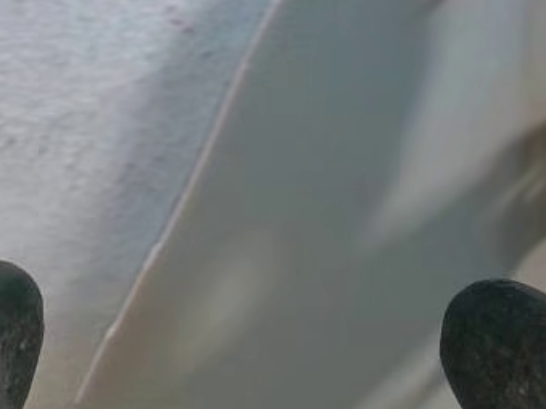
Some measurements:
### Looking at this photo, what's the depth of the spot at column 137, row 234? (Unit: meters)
Somewhere near 0.178 m.

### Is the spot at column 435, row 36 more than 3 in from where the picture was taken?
Yes.

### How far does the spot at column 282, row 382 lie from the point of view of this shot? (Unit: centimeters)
It's 22.0 cm away.

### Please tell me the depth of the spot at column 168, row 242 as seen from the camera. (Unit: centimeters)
It's about 18.1 cm away.

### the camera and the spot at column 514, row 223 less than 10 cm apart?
No.

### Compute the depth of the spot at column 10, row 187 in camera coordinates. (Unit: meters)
It's about 0.159 m away.

